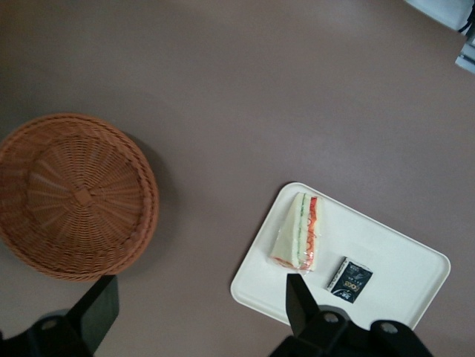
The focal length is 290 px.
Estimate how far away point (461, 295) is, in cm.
57.7
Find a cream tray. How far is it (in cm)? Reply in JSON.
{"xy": [401, 285], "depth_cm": 57.2}
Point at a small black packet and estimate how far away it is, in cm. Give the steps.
Location: (350, 277)
Edges: (340, 297), (360, 264)
Size in the image = sqrt((360 - 340)**2 + (297 - 264)**2) = 39 px
Real size ~ 7.3 cm
Distance = focal length * real size / size in the image = 290 * 7.3 / 39 = 54.3 cm
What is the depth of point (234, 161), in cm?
53.5
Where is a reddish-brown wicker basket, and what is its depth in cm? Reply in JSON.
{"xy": [75, 193], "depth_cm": 52.8}
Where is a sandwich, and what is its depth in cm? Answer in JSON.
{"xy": [298, 233], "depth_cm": 49.2}
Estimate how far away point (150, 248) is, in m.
0.558
